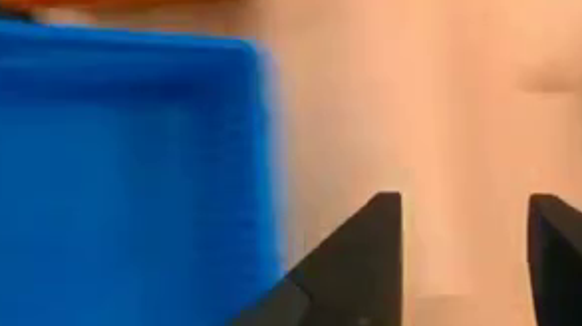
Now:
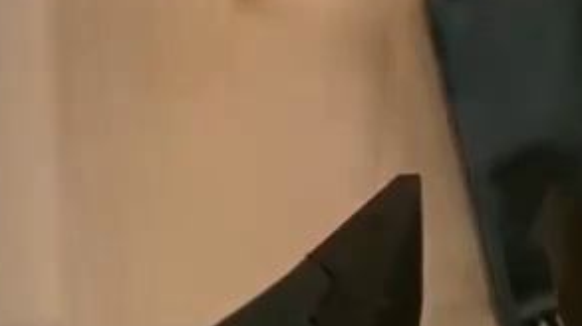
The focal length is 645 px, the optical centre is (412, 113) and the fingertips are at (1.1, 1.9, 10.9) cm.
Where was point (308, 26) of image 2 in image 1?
[570, 79]
